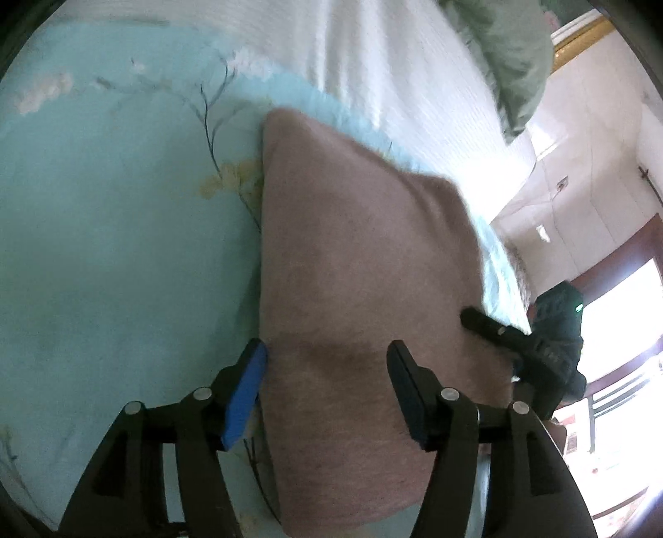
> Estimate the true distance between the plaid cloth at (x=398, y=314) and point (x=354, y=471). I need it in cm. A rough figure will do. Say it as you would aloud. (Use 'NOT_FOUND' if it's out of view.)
NOT_FOUND
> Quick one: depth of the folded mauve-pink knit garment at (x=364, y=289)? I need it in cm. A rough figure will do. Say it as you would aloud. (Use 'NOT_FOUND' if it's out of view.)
fifteen centimetres
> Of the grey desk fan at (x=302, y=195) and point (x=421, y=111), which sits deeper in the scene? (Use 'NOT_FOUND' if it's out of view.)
NOT_FOUND
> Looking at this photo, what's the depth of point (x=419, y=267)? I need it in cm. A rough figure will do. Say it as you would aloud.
eighteen centimetres
